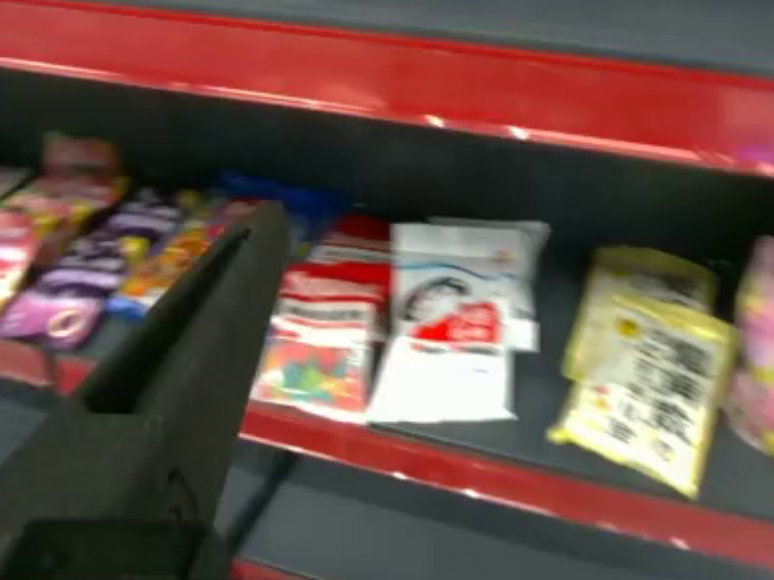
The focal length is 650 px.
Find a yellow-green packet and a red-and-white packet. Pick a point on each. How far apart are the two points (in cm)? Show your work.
Yellow-green packet: at (646, 377), depth ≈ 63.6 cm
Red-and-white packet: at (317, 337), depth ≈ 67.2 cm
Difference in the image plane ≈ 33.1 cm
Depth difference = 67.2 − 63.6 = 3.6 cm
Total distance = √(difference in the image plane² + depth difference²) = √(33.1² + 3.6²) = 33.3 cm
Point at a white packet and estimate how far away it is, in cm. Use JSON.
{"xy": [454, 319], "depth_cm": 66.7}
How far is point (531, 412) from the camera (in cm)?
63.8
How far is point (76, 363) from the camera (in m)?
0.699
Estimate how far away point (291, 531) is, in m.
0.966
